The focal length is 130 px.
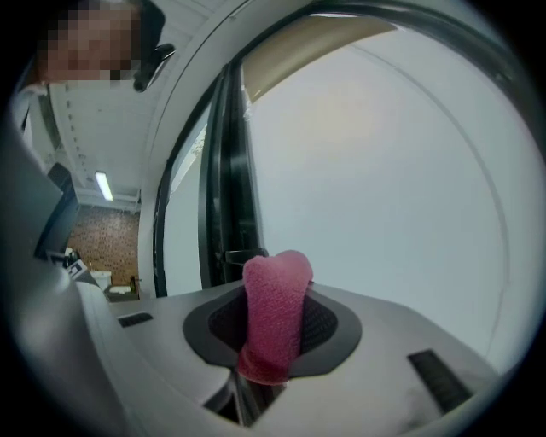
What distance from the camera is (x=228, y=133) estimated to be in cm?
37.0

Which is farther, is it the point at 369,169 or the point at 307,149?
the point at 307,149

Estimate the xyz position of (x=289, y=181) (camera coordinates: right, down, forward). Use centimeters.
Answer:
(3.0, -6.3, 24.0)

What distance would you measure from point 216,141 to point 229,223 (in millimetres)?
274

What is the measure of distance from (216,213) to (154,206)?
8.414 ft

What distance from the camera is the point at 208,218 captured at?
299mm

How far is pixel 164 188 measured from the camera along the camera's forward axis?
1382 mm

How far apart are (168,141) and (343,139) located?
6.303 feet

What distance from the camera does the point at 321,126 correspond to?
8.76 inches

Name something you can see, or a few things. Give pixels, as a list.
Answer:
- glass [384,171]
- cloth [275,316]

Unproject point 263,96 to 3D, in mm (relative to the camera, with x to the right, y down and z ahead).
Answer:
(-36, -393, 342)

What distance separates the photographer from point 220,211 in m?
0.285

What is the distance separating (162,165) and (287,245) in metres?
2.294

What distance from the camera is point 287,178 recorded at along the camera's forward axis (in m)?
0.244

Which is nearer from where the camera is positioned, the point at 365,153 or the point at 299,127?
the point at 365,153

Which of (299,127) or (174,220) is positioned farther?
(174,220)

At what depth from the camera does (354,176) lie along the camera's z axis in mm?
178

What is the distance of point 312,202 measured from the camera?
21.0 centimetres
